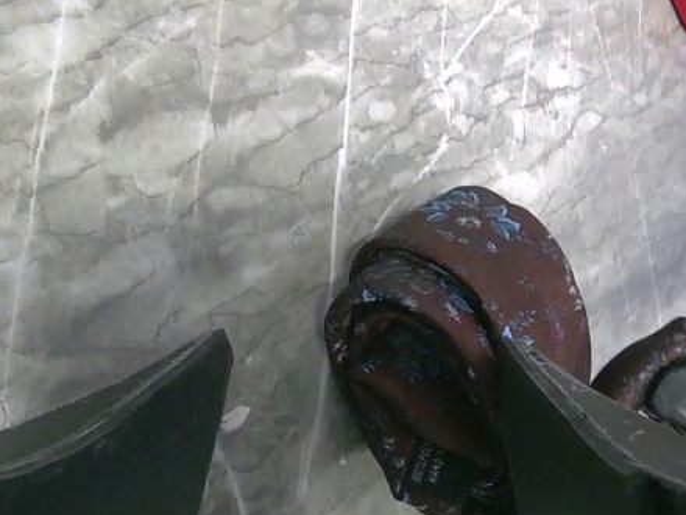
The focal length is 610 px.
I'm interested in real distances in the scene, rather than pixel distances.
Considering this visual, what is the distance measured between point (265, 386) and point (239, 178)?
2.20 inches

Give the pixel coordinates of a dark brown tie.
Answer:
[457, 306]

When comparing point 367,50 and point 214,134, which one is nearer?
point 214,134

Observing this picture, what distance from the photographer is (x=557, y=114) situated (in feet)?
0.755

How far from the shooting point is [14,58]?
13.5 cm

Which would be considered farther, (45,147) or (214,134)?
(214,134)

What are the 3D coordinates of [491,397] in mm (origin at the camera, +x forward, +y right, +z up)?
(140, 35, -33)

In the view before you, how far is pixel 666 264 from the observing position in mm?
274

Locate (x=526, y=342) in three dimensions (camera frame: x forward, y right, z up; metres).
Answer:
(0.148, 0.046, -0.021)

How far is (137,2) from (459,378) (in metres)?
0.117

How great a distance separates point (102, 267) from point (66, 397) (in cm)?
3.0

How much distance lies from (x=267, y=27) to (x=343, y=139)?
0.036 m

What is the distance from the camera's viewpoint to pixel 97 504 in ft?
0.280

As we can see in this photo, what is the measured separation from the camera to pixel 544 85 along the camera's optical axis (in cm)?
22.6

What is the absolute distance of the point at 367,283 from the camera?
14.9 cm

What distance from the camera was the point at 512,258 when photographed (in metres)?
0.159

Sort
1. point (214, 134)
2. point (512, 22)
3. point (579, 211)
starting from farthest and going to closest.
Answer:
point (579, 211)
point (512, 22)
point (214, 134)

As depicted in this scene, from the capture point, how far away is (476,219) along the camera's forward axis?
0.165 metres
